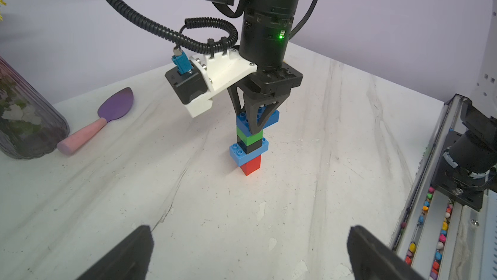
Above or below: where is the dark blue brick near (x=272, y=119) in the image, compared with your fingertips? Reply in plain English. In the image, the dark blue brick near (x=272, y=119) is above the fingertips.
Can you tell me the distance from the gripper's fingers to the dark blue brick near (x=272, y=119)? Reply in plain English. Something like 235 millimetres.
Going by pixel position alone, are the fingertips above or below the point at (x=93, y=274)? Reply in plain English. In the picture, the fingertips are above the point at (x=93, y=274).
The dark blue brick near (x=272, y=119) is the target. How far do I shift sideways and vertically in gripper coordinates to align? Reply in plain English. Go 30 millimetres right and 52 millimetres down.
